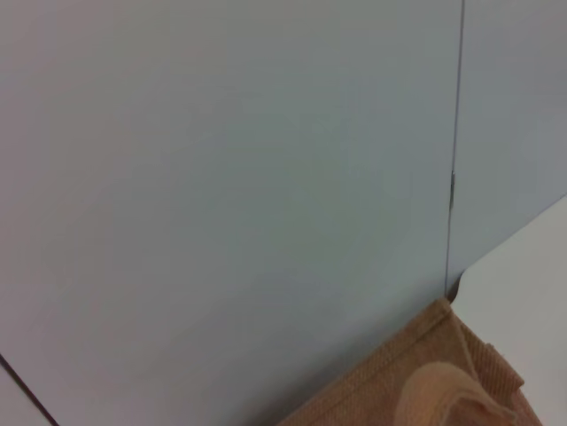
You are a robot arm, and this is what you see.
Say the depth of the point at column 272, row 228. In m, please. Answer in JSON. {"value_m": 0.397}
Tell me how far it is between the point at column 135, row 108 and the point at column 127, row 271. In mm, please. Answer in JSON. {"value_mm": 103}
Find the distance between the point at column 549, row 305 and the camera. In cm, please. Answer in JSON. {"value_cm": 58.2}
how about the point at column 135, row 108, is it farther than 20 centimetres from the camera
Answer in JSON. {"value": true}
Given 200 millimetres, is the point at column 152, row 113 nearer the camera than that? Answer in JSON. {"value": false}
